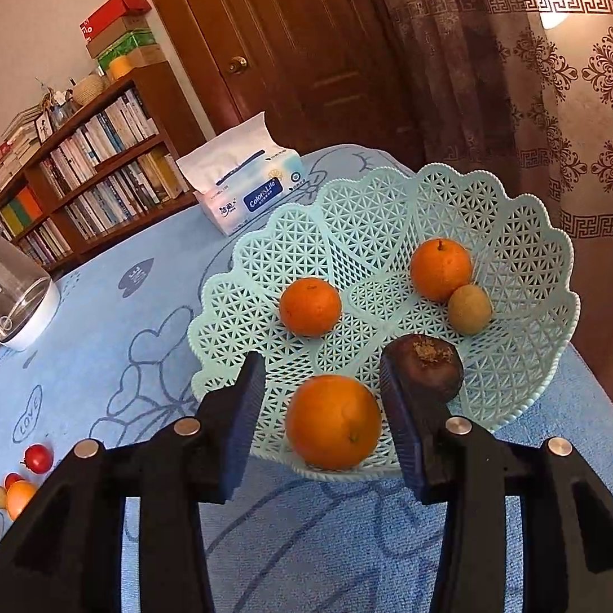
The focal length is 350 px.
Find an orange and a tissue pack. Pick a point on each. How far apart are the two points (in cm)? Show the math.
Orange: at (334, 422), depth ~ 9.6 cm
Tissue pack: at (249, 187), depth ~ 38.8 cm
Gap in the image plane ~ 16.8 cm
Depth gap = 38.8 - 9.6 = 29.2 cm
Total distance = sqrt(gap in the image plane**2 + depth gap**2) = sqrt(16.8**2 + 29.2**2) = 33.7 cm
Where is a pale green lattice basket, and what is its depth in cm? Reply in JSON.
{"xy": [521, 221], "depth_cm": 18.0}
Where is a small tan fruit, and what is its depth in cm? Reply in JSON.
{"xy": [469, 308], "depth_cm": 17.7}
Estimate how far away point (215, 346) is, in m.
0.20
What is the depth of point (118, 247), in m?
0.53
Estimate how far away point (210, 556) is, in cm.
13.3
